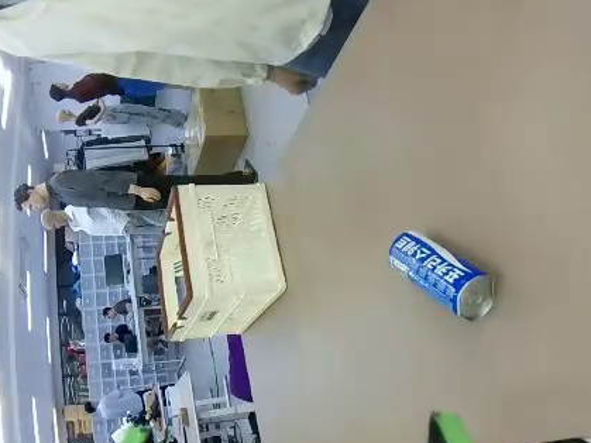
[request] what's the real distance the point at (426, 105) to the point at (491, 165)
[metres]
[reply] Estimated: 0.098 metres.
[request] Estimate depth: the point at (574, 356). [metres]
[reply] I'd estimate 0.361 metres.
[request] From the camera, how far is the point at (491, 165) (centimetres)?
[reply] 42.8 centimetres from the camera.
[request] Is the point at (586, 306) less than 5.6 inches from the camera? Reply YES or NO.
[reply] NO
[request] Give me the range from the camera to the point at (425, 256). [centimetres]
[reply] 45.1 centimetres, roughly.
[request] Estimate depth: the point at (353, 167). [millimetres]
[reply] Roughly 600 millimetres from the viewpoint.
